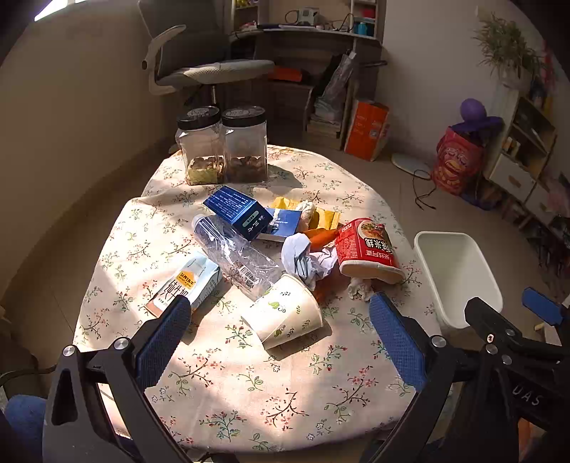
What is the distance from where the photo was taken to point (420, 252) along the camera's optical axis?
361mm

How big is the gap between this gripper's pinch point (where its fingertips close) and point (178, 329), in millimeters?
64

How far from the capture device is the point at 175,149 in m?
1.035

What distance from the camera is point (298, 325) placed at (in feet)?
0.790

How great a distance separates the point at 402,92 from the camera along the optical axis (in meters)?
0.985

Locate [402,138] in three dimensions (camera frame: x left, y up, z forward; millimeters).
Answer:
(-809, 646, 1198)

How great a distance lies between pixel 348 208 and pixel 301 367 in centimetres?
32.2

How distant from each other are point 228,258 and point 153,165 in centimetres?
110.0

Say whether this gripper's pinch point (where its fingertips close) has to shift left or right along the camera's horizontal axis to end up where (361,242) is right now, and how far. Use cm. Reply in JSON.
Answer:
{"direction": "right", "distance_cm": 10.7}

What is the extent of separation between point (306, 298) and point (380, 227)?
0.156 metres

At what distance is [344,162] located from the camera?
1106 millimetres

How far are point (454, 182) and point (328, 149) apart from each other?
0.796 m

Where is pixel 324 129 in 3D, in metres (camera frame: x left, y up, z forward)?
(-0.255, 0.625, 1.164)

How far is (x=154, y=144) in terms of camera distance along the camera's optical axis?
1068 millimetres

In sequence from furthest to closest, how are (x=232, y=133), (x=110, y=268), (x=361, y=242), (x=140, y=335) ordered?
(x=232, y=133), (x=110, y=268), (x=361, y=242), (x=140, y=335)

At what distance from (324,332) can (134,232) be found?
0.397 m

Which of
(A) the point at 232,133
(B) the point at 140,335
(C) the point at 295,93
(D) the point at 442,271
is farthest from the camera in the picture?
(C) the point at 295,93

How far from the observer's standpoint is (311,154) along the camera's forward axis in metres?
0.590

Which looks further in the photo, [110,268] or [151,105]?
[151,105]

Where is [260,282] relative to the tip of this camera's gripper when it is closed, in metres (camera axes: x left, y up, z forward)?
(0.026, -0.025, 0.148)

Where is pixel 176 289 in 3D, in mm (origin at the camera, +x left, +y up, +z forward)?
(146, -76, 277)

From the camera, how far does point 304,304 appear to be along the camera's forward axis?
0.249 m

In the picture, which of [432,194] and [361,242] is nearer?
[361,242]

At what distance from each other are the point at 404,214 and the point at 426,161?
72.3cm

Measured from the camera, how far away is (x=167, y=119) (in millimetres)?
1051

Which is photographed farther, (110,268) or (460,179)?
(460,179)

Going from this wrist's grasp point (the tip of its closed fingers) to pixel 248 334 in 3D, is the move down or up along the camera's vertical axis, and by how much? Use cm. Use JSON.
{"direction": "down", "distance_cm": 9.6}
